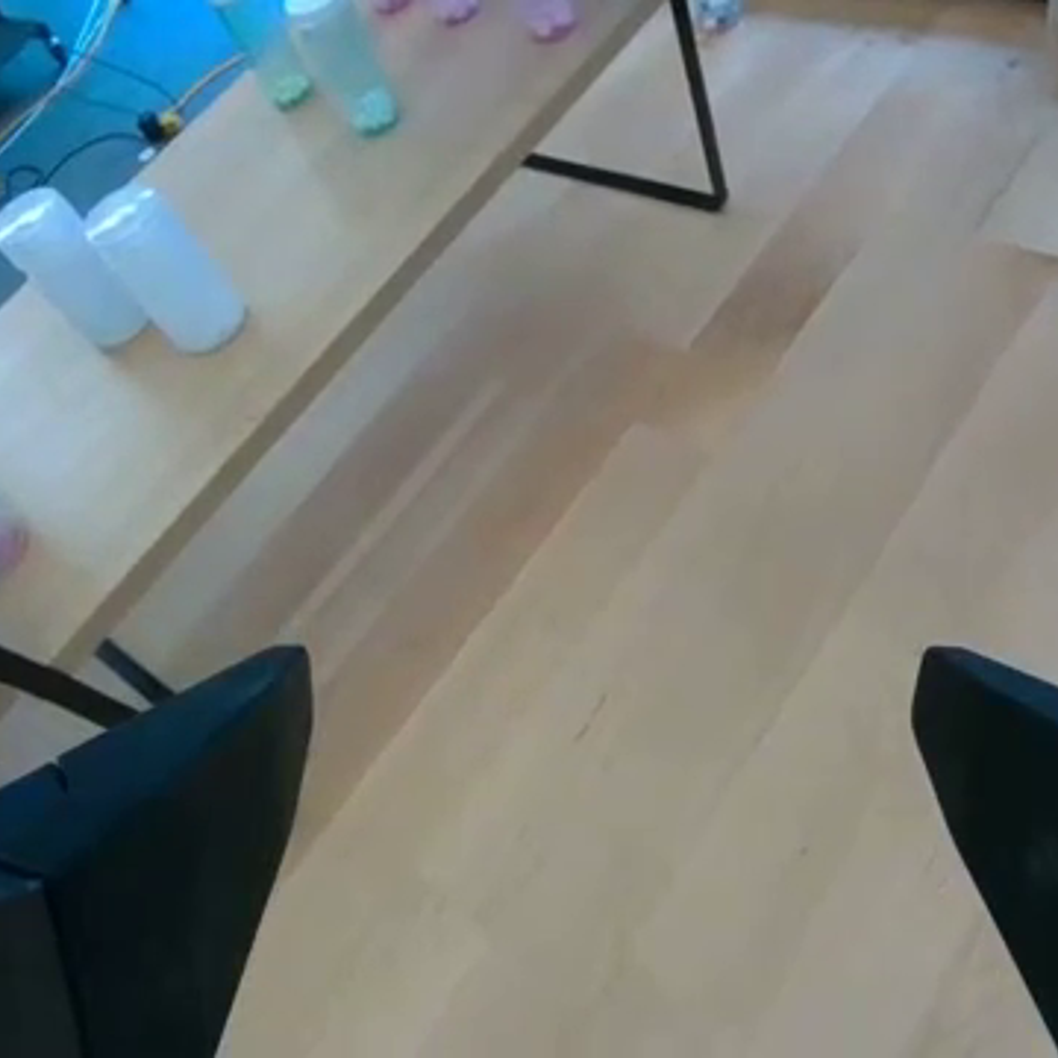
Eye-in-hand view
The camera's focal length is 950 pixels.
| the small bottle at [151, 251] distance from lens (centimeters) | 35.3 |
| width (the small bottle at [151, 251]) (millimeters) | 33 |
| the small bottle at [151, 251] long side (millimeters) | 66 |
